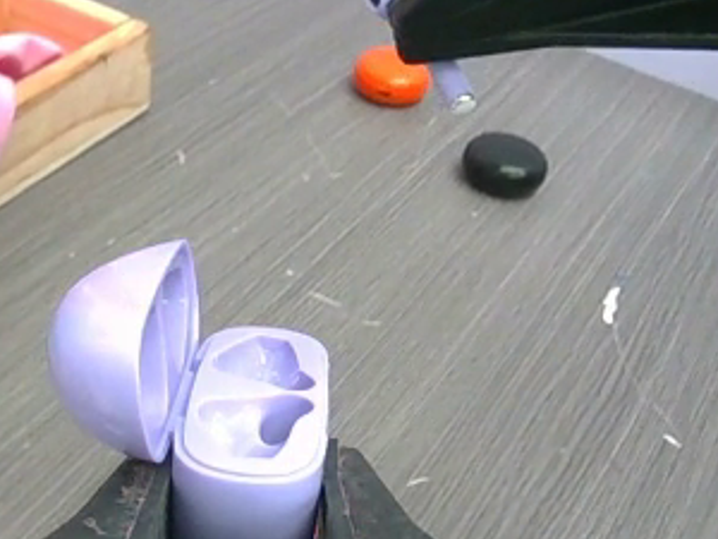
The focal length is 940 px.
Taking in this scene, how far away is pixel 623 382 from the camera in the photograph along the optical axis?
0.454 meters

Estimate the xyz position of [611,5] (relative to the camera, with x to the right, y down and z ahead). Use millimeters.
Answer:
(44, -46, 176)

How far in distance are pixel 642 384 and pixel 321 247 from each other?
17.0 centimetres

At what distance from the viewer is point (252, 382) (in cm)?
13.3

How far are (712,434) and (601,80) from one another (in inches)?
13.36

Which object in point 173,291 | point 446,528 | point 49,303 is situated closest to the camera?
point 173,291

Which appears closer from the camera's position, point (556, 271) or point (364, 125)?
point (556, 271)

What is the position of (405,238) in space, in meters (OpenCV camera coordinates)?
(0.024, -0.016, 0.513)

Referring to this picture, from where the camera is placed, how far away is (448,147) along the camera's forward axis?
0.596m

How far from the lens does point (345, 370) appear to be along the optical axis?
0.425m

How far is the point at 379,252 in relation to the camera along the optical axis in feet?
1.638

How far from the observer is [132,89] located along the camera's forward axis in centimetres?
54.3

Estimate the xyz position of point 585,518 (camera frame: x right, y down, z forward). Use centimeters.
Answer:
(9.1, 10.1, 38.4)

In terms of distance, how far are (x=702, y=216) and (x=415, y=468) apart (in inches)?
11.30

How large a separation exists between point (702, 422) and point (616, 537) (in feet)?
0.294

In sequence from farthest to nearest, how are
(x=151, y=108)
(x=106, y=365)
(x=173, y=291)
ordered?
(x=151, y=108) → (x=173, y=291) → (x=106, y=365)

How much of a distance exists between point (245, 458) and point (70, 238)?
372mm

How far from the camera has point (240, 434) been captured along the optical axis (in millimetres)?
126

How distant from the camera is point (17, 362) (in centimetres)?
39.1

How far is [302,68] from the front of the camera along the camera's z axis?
25.35 inches

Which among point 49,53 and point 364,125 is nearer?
point 49,53

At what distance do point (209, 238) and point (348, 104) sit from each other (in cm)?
17.4

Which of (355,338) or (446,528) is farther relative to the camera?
(355,338)
